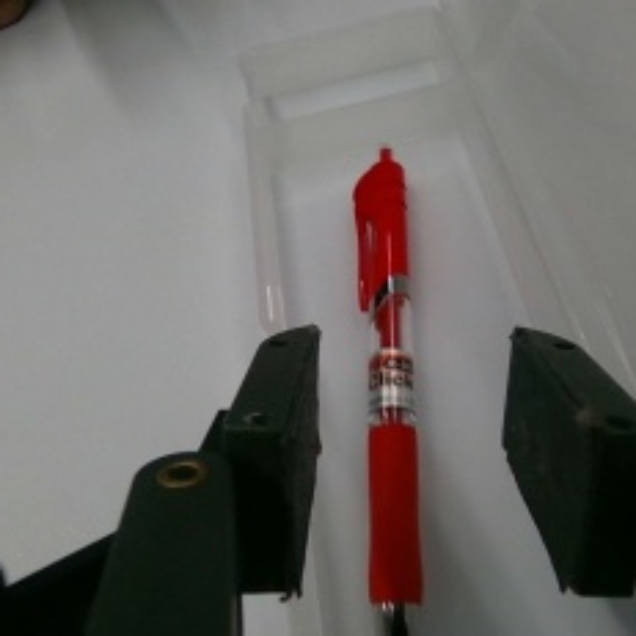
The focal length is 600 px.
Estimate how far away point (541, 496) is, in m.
0.087
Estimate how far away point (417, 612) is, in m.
0.129
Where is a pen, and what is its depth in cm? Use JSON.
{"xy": [381, 207], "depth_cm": 17.4}
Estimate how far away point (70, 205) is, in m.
0.215
